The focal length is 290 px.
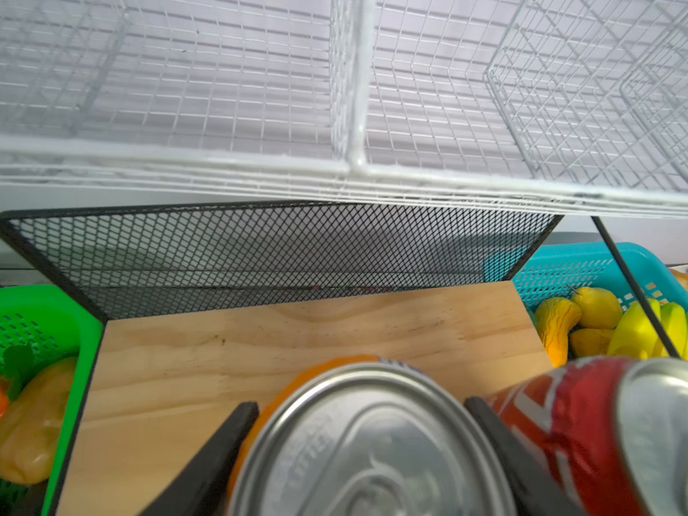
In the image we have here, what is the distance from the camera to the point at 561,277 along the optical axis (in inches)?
14.61

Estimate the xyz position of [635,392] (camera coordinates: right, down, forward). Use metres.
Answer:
(0.079, 0.034, 0.076)

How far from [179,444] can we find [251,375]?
44 mm

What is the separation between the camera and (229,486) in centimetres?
7.2

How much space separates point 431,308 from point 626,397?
13.7 cm

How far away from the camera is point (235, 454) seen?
0.077m

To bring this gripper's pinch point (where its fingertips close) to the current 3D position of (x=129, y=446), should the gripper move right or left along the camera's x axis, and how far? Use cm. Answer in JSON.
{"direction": "left", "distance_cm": 11.0}

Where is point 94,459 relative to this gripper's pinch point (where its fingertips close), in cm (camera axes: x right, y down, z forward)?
(-12.4, 4.2, 5.2)

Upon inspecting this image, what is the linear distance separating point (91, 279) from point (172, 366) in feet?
0.198

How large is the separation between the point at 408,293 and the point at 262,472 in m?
0.164

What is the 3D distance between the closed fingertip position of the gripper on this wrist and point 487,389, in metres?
0.132

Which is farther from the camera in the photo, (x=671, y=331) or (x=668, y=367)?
(x=671, y=331)

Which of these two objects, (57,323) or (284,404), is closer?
(284,404)

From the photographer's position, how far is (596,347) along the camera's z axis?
34.3 cm

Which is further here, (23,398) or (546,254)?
(546,254)

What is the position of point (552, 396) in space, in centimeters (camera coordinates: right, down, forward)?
(6.5, 4.1, 8.9)

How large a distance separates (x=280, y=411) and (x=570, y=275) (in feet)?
1.426

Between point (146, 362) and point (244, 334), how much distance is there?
54mm

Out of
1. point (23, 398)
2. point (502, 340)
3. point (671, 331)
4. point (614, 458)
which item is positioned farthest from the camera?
point (671, 331)

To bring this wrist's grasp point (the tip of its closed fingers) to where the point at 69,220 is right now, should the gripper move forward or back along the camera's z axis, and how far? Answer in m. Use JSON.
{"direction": "forward", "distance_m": 0.036}

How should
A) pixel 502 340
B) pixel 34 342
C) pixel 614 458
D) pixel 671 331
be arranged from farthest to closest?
pixel 671 331 → pixel 34 342 → pixel 502 340 → pixel 614 458

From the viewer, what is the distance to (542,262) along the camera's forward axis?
0.342 metres

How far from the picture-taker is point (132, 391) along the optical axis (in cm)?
16.3

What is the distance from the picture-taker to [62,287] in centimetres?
15.7

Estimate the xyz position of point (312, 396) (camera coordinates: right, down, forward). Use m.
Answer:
(-0.008, 0.033, 0.074)

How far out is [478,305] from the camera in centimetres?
21.8

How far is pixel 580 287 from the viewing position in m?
0.391
